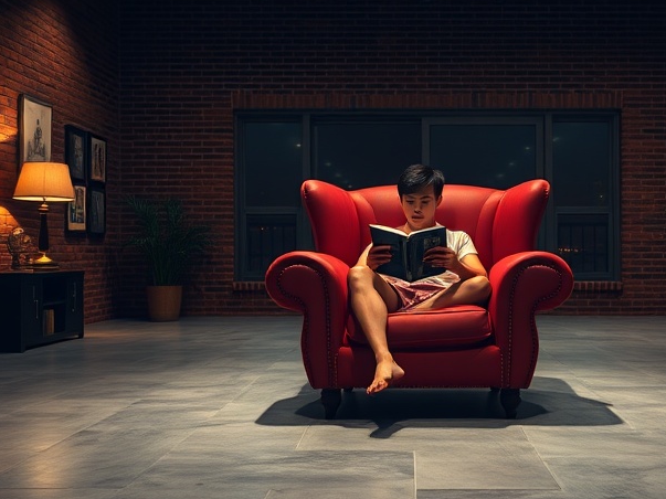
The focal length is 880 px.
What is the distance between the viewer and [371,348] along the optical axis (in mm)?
3377

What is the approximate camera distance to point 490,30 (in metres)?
8.81

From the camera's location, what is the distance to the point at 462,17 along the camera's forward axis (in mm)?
8837

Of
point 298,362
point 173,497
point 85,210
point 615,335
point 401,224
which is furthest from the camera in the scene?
point 85,210

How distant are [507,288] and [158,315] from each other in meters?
5.74

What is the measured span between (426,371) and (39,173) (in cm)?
399

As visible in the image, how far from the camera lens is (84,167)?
8238 millimetres

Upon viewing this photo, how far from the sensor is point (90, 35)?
8.47 meters

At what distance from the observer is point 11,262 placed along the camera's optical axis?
258 inches

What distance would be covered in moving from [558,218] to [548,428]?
6.27 metres

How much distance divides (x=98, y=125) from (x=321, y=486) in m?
6.87

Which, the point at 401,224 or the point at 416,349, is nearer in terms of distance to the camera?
the point at 416,349

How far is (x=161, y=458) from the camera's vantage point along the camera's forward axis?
2784mm

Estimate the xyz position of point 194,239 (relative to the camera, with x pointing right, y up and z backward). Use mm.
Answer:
(-1364, 105, -8922)

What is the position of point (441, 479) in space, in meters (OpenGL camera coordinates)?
(0.30, -0.64, -2.41)

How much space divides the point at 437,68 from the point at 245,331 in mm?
3441

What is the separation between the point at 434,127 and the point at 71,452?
660cm

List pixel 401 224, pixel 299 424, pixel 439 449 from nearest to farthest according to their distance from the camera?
pixel 439 449 < pixel 299 424 < pixel 401 224

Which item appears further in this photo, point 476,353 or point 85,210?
point 85,210

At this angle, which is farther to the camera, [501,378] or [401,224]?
[401,224]

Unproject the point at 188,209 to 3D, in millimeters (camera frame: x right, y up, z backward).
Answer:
(-1461, 411, -9126)

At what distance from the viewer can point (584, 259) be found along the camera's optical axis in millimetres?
9298

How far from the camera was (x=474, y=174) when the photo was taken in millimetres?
13694
